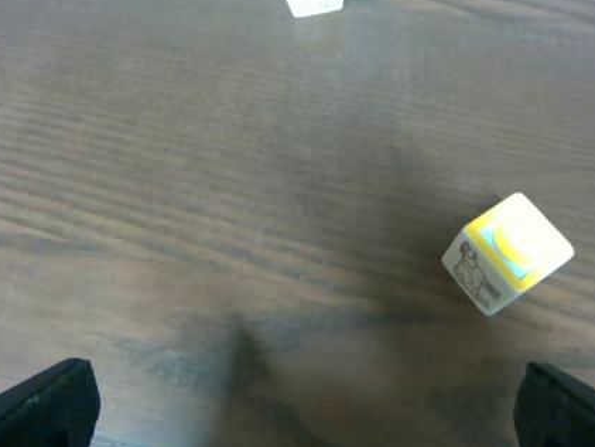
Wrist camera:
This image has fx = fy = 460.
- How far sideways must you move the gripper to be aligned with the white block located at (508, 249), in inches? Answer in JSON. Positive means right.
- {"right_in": 2.9}
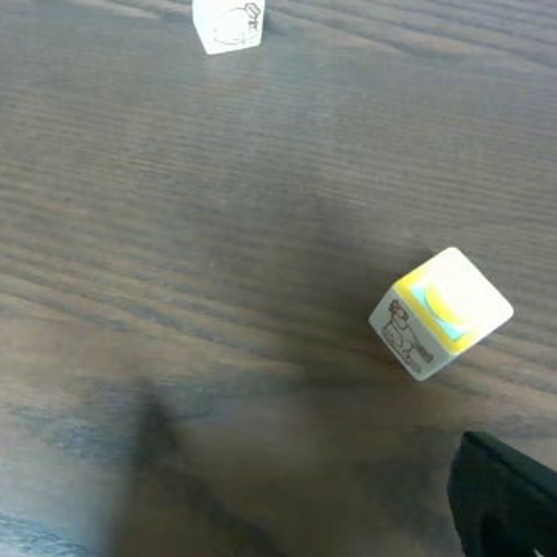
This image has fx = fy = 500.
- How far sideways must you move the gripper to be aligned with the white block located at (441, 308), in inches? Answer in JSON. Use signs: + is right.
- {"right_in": 2.9}
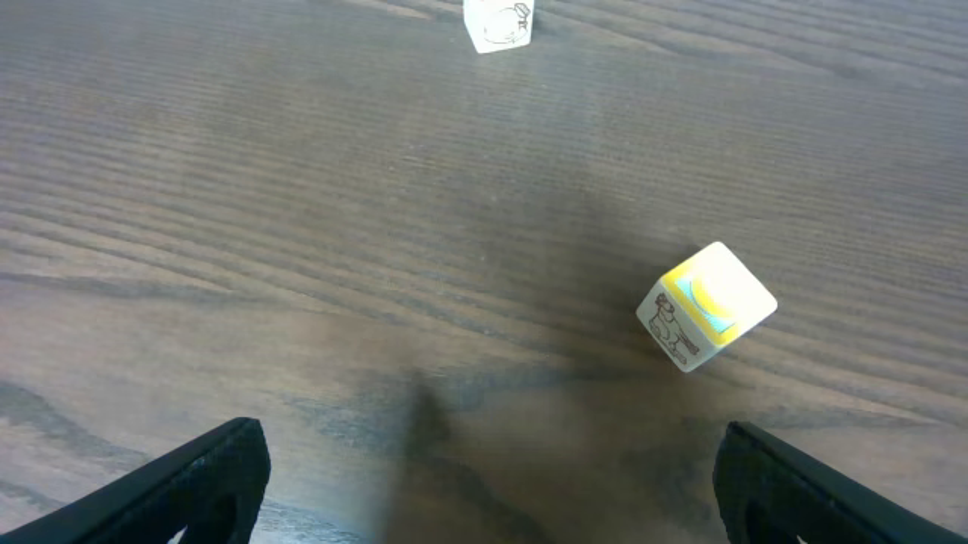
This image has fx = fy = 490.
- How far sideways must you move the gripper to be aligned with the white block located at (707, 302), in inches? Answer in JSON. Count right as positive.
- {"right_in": 2.9}
